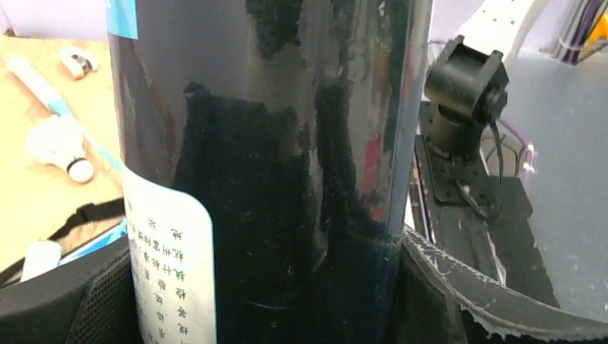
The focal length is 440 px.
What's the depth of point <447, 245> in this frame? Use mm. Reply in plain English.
Along the camera's viewing axis, point <447, 245> is 479 mm out.
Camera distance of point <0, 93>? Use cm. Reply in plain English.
The distance between the lens and point <0, 93> is 66.0 cm.
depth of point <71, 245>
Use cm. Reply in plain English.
Along the camera's viewing axis, point <71, 245> is 47.0 cm out.
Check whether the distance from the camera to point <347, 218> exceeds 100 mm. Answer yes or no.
No
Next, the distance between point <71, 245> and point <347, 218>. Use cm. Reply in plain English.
The real-world distance between point <71, 245> and point <347, 218> is approximately 47.0 cm.
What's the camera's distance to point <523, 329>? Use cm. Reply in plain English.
The camera sees point <523, 329> at a depth of 6.4 cm.
